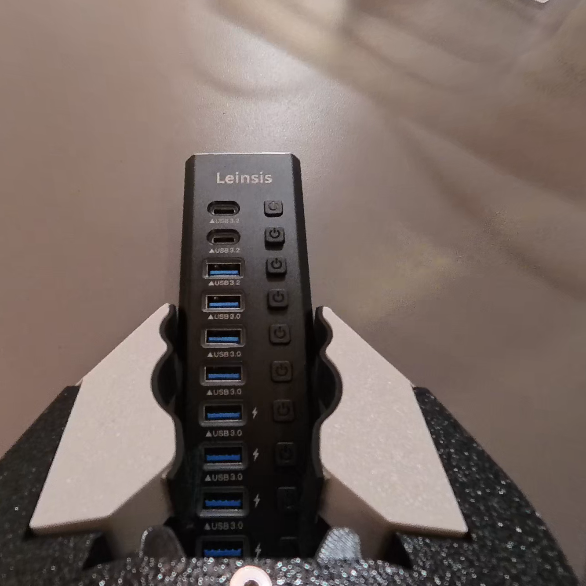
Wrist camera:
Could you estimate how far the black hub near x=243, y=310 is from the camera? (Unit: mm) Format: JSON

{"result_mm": 129}

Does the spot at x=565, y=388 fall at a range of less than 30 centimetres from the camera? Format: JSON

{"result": true}

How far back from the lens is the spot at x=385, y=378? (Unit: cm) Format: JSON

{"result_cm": 9.7}

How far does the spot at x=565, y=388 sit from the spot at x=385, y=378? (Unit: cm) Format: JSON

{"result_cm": 10.7}

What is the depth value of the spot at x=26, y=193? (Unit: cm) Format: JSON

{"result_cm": 16.7}

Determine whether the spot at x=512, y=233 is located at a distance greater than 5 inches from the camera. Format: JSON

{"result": true}

